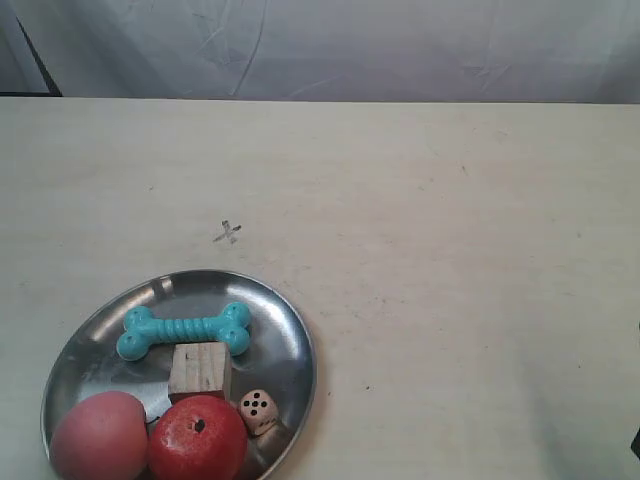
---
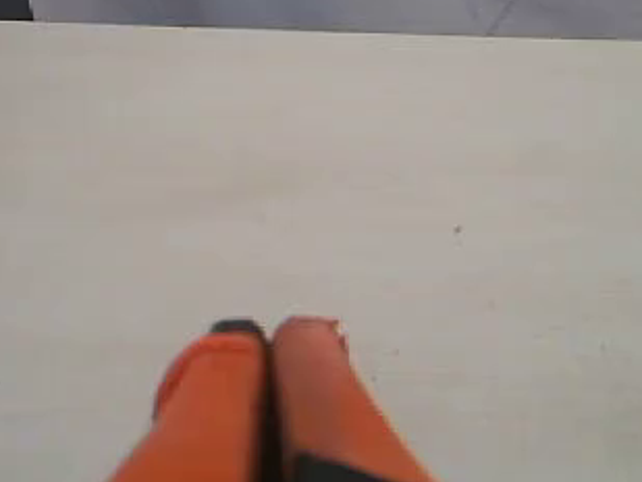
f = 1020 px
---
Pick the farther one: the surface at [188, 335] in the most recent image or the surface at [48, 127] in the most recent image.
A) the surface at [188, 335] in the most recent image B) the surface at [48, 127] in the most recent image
B

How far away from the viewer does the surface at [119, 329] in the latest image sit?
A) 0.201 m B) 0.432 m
B

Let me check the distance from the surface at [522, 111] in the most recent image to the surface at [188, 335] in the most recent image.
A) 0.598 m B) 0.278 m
B

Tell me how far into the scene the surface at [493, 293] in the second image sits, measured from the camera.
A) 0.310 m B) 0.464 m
B

